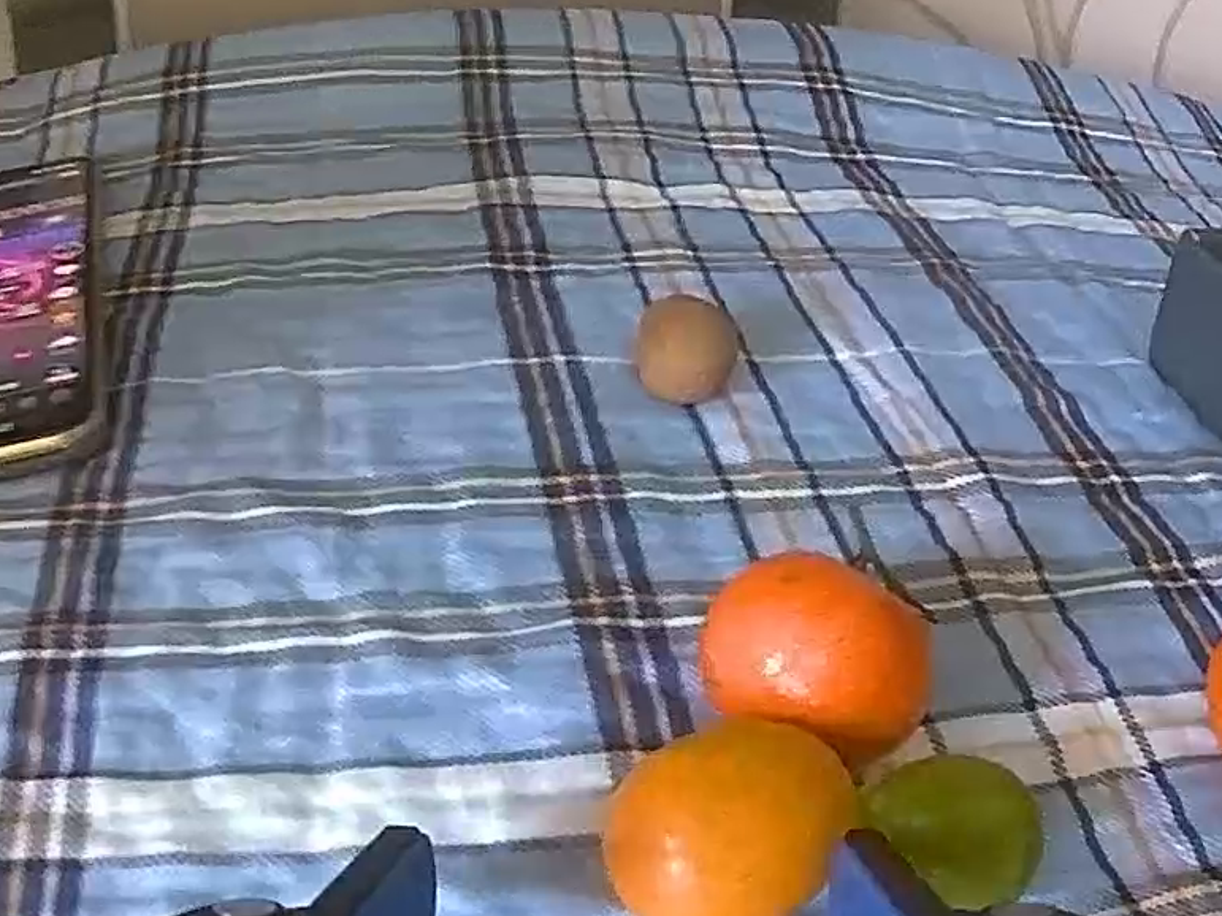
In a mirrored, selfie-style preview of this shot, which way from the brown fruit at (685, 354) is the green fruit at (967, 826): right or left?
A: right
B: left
B: left
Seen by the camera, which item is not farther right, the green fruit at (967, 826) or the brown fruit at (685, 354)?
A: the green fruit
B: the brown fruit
B: the brown fruit
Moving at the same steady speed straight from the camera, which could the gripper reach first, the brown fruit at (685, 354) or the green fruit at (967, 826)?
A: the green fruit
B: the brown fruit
A: the green fruit
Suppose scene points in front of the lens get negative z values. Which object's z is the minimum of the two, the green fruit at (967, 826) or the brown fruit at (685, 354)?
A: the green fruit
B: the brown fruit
B: the brown fruit
